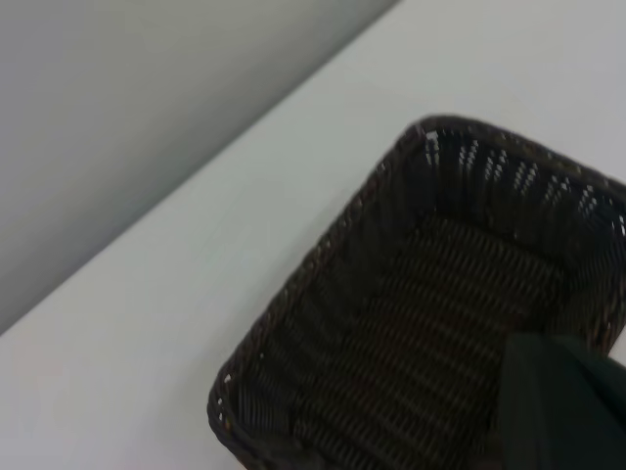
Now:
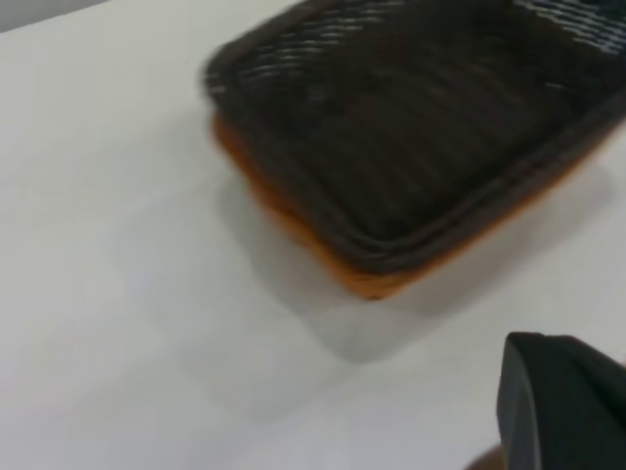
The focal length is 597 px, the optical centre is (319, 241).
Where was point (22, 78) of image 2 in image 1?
[35, 402]
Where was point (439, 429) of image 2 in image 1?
out of view
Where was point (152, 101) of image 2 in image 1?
[163, 380]
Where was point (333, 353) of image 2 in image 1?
out of view
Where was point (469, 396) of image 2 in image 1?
out of view
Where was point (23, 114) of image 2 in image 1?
[50, 444]
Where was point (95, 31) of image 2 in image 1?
[84, 320]
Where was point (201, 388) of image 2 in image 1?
out of view
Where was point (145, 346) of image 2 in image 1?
out of view
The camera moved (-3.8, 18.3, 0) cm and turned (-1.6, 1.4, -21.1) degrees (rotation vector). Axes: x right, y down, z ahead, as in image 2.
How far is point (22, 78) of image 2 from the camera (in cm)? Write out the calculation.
In image 1: (35, 402)
Lens distortion: small
Corrected for the turn = (35, 402) rotated by (1.6, -1.4, 21.1) degrees = (-18, 270)
Shift in y = 270 - 78 = 192 px
Pixels from centre = 270 - 241 = 29 px
Depth = (focal length × move down - pixels from centre × move ahead) / shift = (597 × 18.3 - 29 × 0) / 192 = (10925.1 - 0) / 192 = 10925.1 / 192 = 56.9 cm
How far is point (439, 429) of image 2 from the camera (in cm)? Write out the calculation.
In image 1: out of view, so can't triangulate
Depth by eye ≈ 40.8 cm
